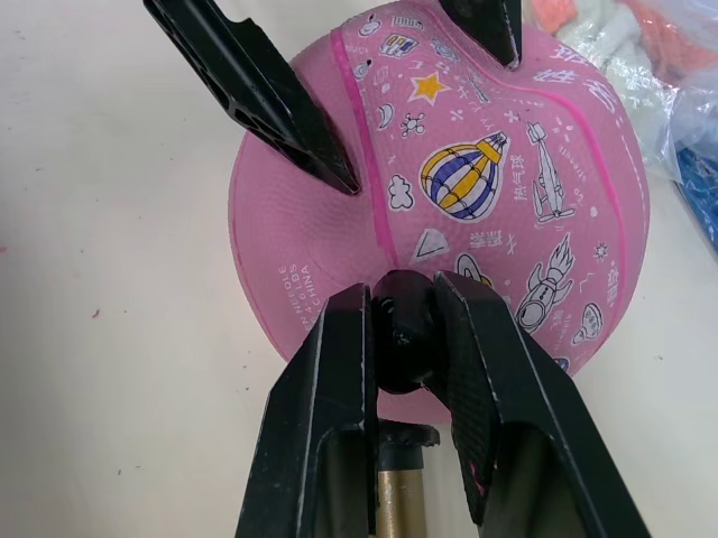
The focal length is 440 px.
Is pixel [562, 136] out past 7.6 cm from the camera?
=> Yes
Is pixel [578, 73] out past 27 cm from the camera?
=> No
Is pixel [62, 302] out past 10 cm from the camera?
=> Yes
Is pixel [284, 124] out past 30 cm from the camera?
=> No
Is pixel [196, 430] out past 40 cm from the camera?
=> No
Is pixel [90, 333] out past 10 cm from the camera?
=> Yes
